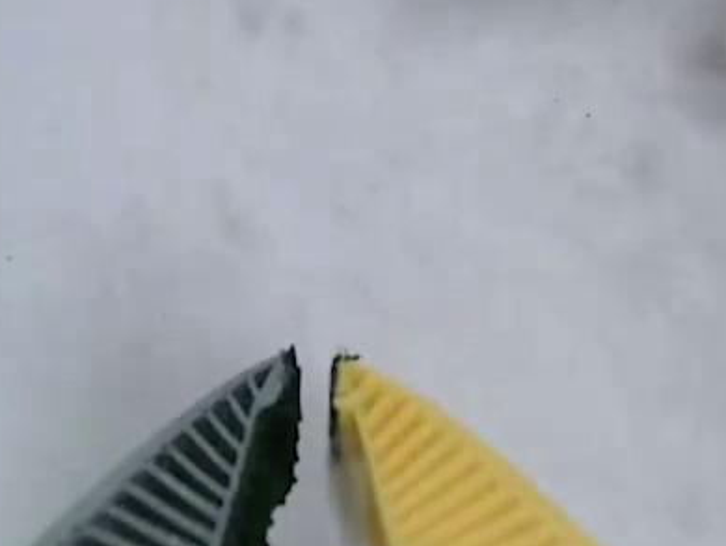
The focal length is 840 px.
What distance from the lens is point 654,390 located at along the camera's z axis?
0.16 meters

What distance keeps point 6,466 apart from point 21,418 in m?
0.01

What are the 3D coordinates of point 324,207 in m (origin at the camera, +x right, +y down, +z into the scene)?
(-0.009, -0.015, 0.197)

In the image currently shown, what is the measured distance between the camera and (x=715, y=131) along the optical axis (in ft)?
0.56

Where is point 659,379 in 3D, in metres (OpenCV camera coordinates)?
(0.056, 0.020, 0.160)

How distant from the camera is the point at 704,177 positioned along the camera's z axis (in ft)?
0.55

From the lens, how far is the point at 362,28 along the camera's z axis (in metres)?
0.21

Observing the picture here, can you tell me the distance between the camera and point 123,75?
0.761ft

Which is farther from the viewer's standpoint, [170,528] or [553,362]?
[553,362]

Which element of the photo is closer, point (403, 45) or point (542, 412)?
point (542, 412)

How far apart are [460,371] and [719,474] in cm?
5.1

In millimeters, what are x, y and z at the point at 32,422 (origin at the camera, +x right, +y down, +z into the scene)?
(-80, 36, 206)

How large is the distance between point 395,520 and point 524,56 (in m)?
0.12

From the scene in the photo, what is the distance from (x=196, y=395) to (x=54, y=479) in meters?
0.04

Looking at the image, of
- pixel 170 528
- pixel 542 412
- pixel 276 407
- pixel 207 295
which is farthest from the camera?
pixel 207 295

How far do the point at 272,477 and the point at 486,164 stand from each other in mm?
98

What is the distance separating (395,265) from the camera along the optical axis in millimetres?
186

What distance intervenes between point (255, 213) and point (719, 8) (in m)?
0.11

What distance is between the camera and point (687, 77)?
176mm

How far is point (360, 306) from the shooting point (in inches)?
7.30

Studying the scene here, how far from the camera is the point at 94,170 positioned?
22.5 centimetres

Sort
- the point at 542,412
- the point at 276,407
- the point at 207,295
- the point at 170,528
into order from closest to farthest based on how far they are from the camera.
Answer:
the point at 170,528
the point at 276,407
the point at 542,412
the point at 207,295
